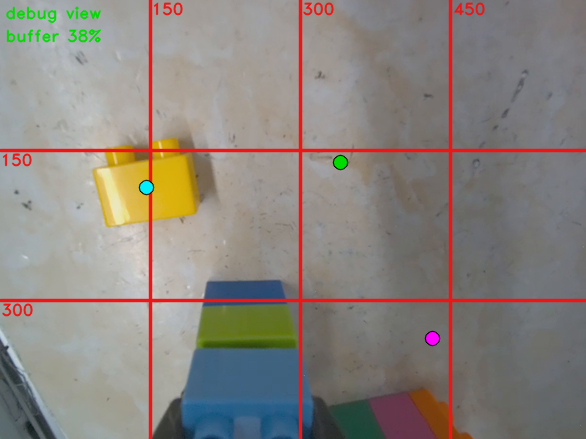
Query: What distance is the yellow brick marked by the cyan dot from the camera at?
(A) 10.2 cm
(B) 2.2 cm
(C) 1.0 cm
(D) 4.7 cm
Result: (A) 10.2 cm
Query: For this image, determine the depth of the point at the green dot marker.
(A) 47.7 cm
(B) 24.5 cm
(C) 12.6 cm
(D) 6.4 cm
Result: (C) 12.6 cm
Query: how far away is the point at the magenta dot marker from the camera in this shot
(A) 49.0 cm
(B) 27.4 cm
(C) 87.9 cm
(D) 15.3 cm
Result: (D) 15.3 cm
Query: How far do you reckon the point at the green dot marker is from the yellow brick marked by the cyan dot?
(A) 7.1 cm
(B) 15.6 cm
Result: (A) 7.1 cm
